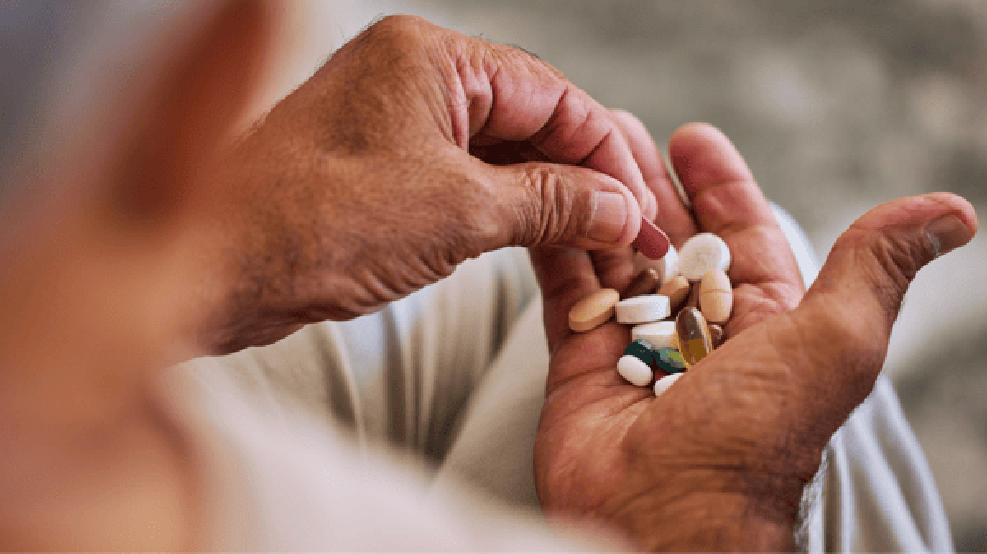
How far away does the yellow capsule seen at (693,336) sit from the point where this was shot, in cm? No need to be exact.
Roughly 24 centimeters.
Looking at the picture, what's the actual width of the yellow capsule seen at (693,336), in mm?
Roughly 10 millimeters.
